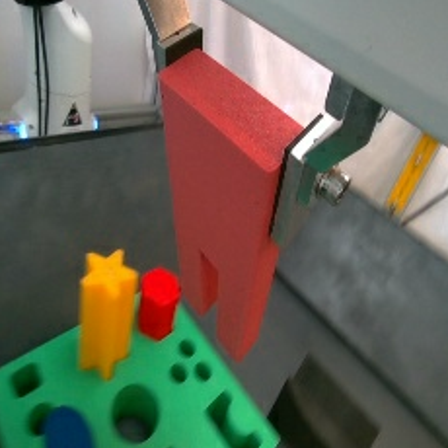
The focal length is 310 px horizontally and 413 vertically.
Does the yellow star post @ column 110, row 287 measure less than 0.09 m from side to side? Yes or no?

yes

